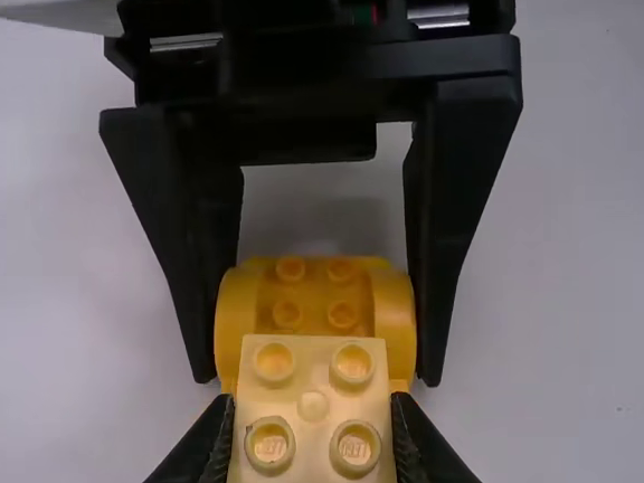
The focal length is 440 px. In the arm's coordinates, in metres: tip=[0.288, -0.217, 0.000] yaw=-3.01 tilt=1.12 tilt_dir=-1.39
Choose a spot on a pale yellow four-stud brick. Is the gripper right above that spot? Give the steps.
Pale yellow four-stud brick: at (312, 407)
Where the gripper would land: (304, 420)
Offset right in the picture ~ 0.002 m
Offset up in the picture ~ 0.001 m
Picture right, in the arm's axes = (cos(yaw), sin(yaw)) = (cos(-3.01), sin(-3.01)) = (-0.991, -0.131)
Picture up, in the arm's axes = (-sin(yaw), cos(yaw)) = (0.131, -0.991)
Move = offset right * picture right + offset up * picture up = 0.002 * (-0.991, -0.131) + 0.001 * (0.131, -0.991) = (-0.002, -0.001) m
Target = tip + move = (0.288, -0.217) + (-0.002, -0.001) = (0.286, -0.218) m
Distance to move = sqrt((-0.002)**2 + (-0.001)**2) = 0.002 m
Lined up (within 0.02 m)? 0.002 < 0.02, so yes
